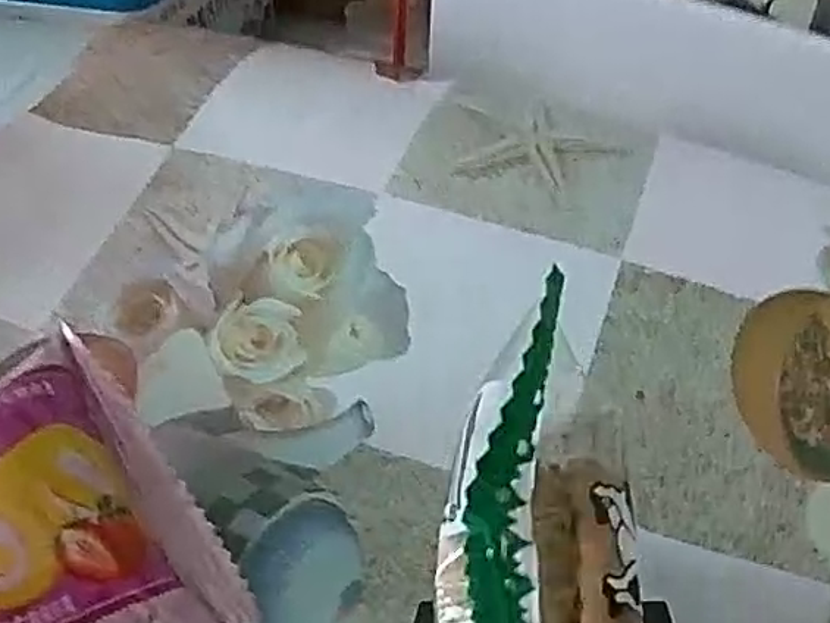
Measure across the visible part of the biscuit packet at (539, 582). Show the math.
Real size: about 2.2 cm
Edges: (434, 593), (634, 574)
Apparent size = sqrt((634 - 434)^2 + (593 - 574)^2) = 201 px
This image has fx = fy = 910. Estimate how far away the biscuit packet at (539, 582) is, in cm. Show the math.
Distance = focal length * real size / apparent size = 910 * 2.2 / 201 = 10.0 cm
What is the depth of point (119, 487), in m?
0.142
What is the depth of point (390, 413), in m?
0.188
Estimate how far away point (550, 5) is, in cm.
26.4
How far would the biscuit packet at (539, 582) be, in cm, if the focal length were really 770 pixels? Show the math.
Distance = focal length * real size / apparent size = 770 * 2.2 / 201 = 8.4 cm
